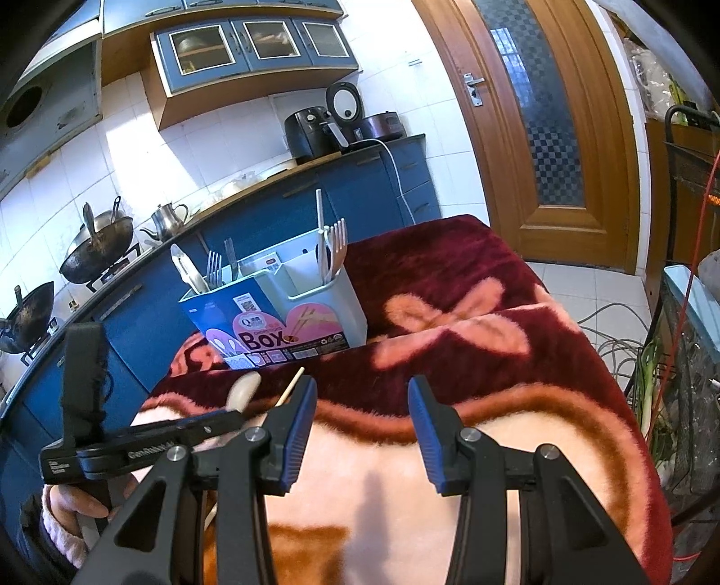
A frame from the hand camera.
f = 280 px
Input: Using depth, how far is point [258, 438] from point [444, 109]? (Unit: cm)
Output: 155.1 centimetres.
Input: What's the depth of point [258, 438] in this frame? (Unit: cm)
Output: 7.5 centimetres.
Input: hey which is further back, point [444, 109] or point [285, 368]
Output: Point [444, 109].
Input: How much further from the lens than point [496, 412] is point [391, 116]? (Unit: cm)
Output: 99.7 centimetres.
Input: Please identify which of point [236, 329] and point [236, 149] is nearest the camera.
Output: Point [236, 329].
